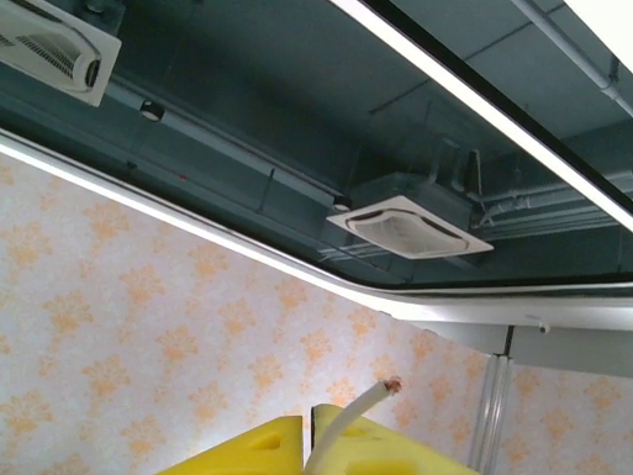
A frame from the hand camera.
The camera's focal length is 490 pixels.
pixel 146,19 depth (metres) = 3.15
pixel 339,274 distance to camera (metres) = 4.99
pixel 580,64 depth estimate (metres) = 1.81
